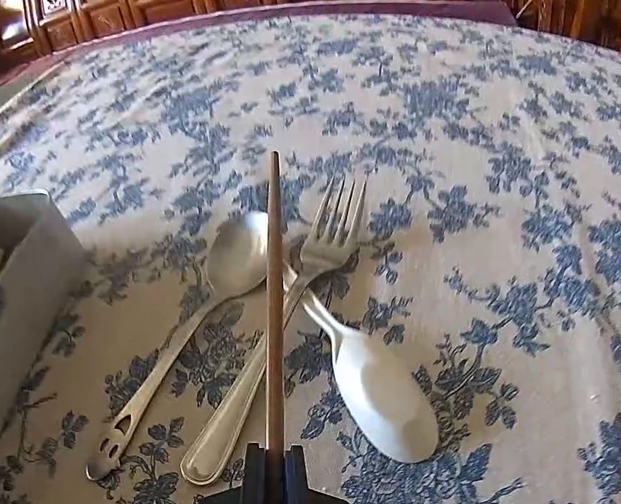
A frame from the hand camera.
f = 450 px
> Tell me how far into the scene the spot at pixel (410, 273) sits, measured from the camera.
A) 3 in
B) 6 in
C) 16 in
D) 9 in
D
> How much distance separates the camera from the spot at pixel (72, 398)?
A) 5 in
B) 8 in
B
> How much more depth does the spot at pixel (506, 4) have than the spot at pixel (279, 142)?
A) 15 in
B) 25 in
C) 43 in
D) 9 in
B
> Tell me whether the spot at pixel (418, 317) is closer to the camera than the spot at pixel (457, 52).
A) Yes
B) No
A
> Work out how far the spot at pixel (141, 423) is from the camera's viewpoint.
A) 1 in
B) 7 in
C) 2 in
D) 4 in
B
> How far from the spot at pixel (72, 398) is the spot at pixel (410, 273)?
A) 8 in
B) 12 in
A
